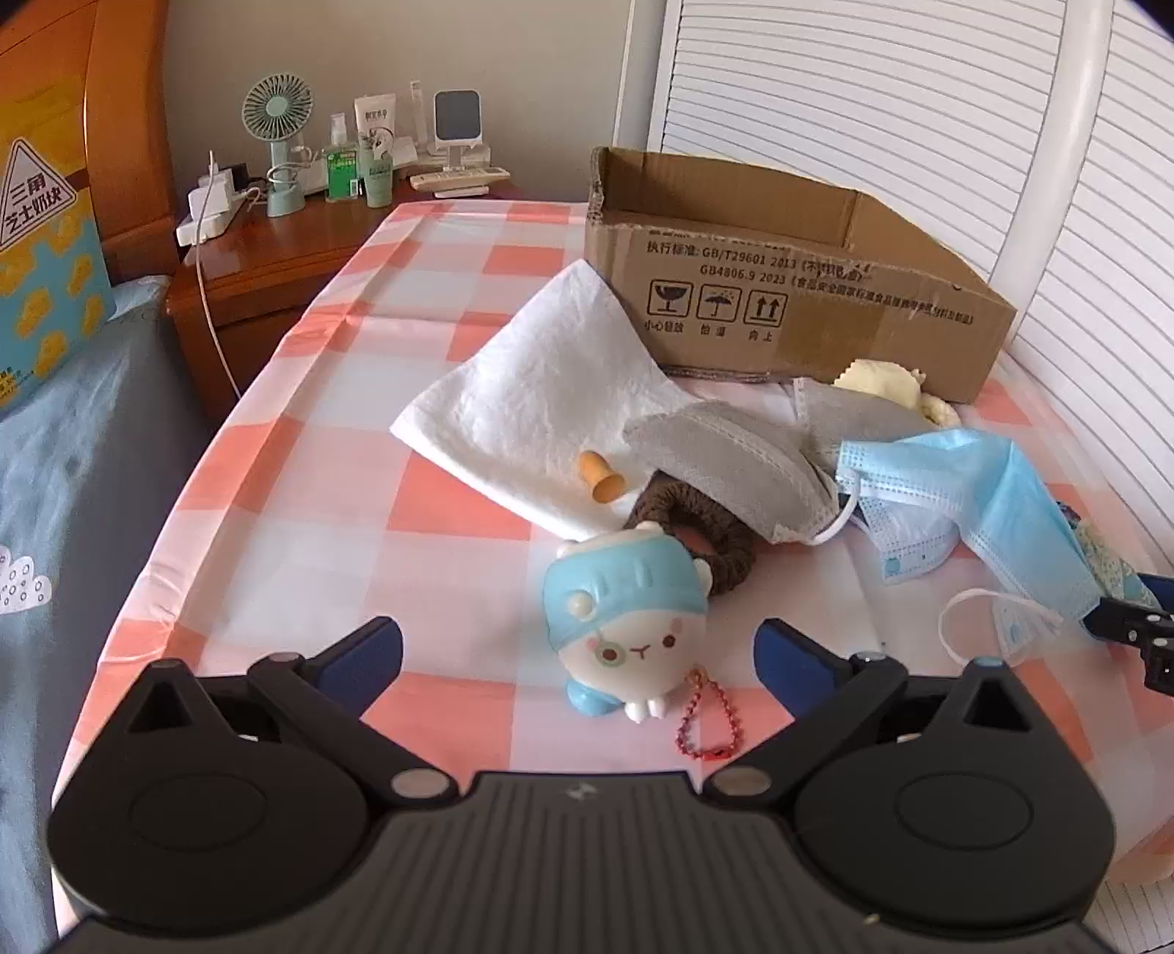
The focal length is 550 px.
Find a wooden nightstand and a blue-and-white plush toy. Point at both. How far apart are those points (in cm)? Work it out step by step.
Wooden nightstand: at (266, 266), depth ≈ 48.2 cm
Blue-and-white plush toy: at (621, 597), depth ≈ 13.5 cm
Offset across the image ≈ 43.9 cm
Depth offset = 48.2 - 13.5 = 34.7 cm
Total distance = √(offset across the image² + depth offset²) = √(43.9² + 34.7²) = 56.0 cm
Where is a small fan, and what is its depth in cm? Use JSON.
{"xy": [279, 107], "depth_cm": 50.7}
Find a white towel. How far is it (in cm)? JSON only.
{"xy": [556, 385], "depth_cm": 22.6}
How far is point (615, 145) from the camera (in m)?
0.92
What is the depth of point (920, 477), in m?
0.18
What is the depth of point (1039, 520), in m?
0.17
